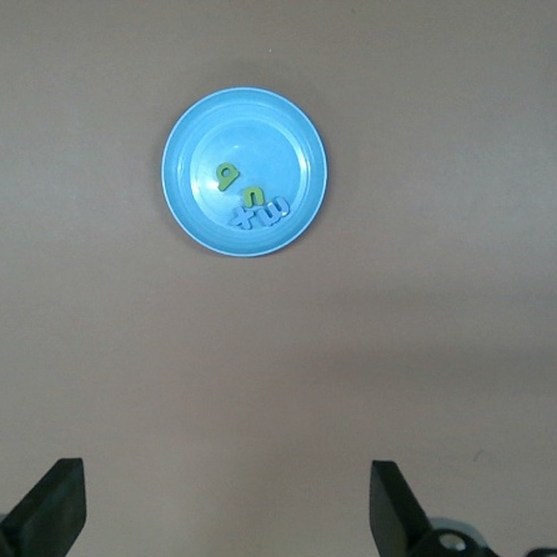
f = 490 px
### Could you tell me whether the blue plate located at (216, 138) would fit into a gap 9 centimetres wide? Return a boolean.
False

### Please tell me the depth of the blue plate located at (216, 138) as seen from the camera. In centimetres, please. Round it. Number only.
59

